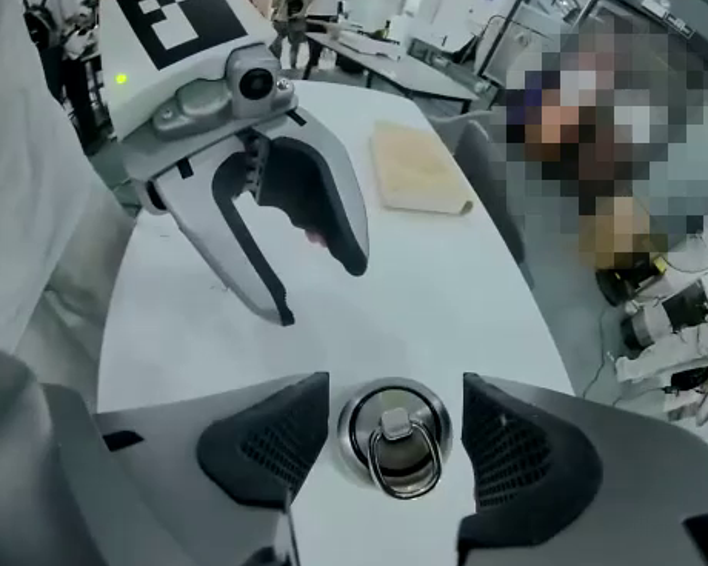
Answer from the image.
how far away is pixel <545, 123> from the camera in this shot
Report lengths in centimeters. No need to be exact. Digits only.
207
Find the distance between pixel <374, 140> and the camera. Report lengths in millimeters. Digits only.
401
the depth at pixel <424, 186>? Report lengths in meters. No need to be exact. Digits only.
0.35
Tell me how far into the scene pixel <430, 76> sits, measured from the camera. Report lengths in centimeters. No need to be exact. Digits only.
106
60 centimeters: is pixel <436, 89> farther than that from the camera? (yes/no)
Yes.
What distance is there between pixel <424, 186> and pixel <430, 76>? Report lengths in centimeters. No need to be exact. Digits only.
135
